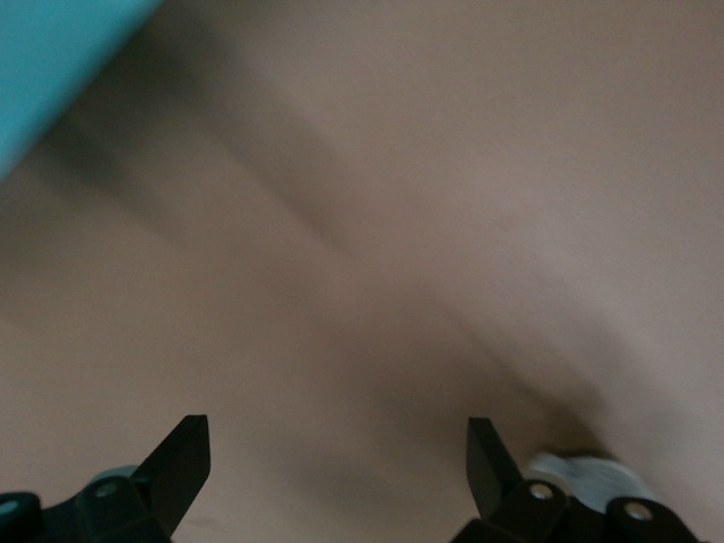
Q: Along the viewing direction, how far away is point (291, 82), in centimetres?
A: 23.4 centimetres
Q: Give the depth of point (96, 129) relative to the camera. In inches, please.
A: 9.5 inches
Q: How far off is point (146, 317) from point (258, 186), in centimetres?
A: 11.9 centimetres
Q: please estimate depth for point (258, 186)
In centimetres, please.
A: 25.5 centimetres
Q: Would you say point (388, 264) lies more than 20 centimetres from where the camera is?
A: Yes
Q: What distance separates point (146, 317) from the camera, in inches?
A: 11.3 inches
